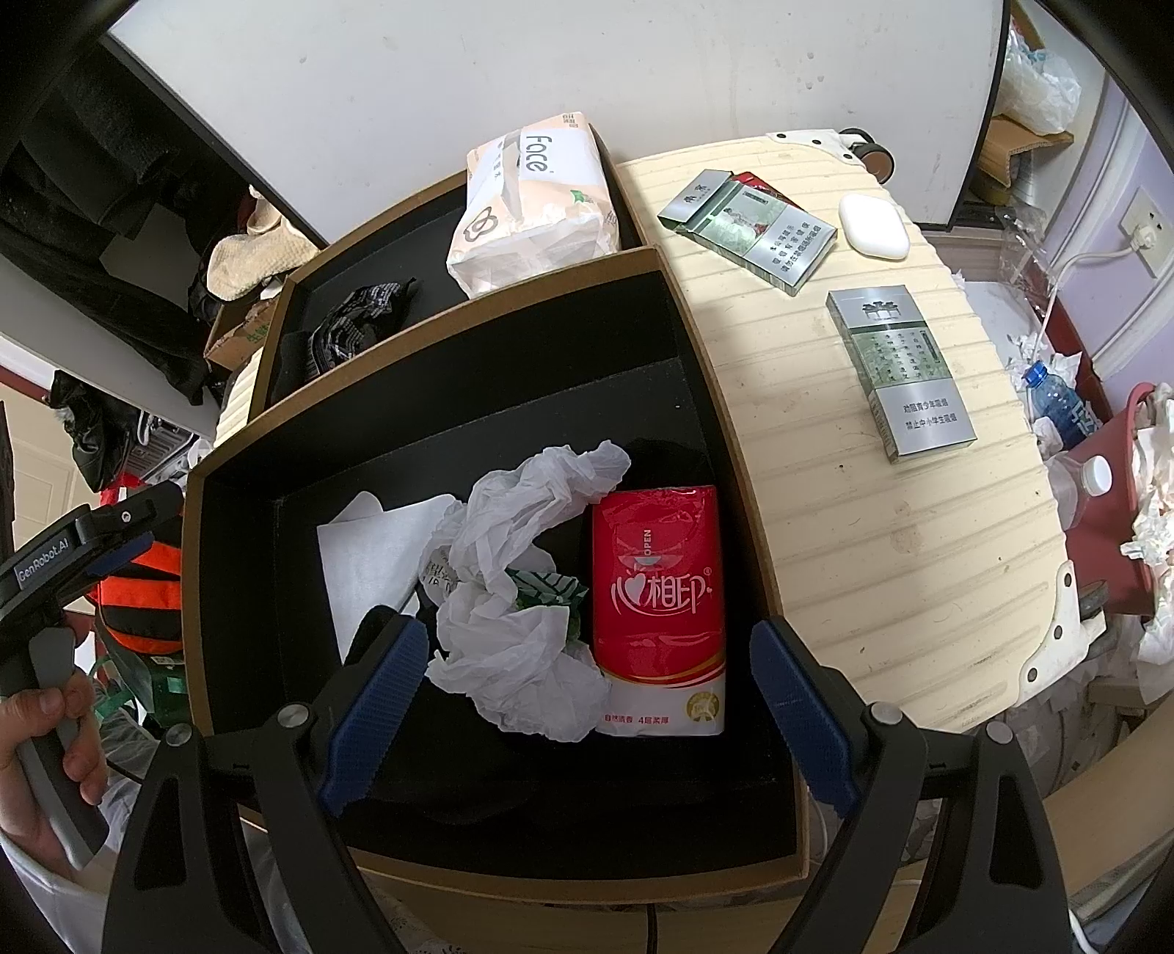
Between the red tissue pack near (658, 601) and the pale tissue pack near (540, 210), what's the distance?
18.2 centimetres.
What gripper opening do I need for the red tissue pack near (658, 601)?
4.7 centimetres.
